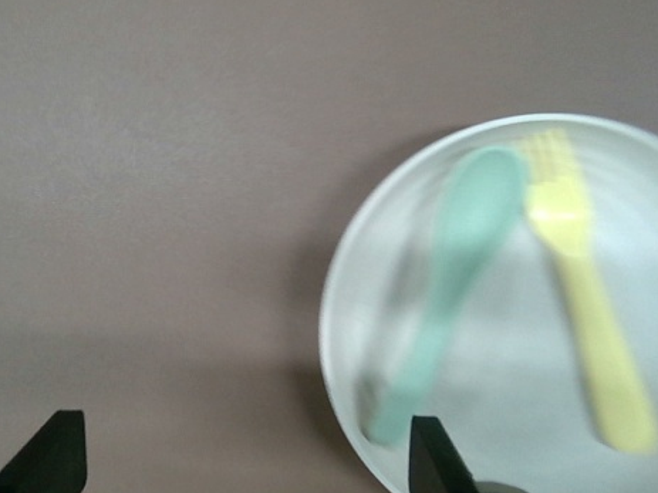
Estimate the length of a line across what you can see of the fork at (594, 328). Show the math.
Actual size ≈ 16.1 cm
Edges: (535, 134), (633, 452)
Apparent size = √((633 - 535)² + (452 - 134)²) = 333 px
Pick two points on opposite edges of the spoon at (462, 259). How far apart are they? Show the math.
Actual size ≈ 14.0 cm
Edges: (407, 430), (500, 147)
Apparent size = √((500 - 407)² + (430 - 147)²) = 298 px
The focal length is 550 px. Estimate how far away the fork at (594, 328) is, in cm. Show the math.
Depth = focal length × actual size / apparent size = 550 × 16.1 / 333 = 26.6 cm
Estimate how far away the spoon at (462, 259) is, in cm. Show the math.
Depth = focal length × actual size / apparent size = 550 × 14.0 / 298 = 25.8 cm
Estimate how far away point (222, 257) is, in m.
0.279
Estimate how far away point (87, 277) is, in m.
0.282
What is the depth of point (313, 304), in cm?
27.9
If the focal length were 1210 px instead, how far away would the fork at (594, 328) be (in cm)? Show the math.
Depth = focal length × actual size / apparent size = 1210 × 16.1 / 333 = 58.5 cm
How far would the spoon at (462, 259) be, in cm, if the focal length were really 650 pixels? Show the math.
Depth = focal length × actual size / apparent size = 650 × 14.0 / 298 = 30.5 cm
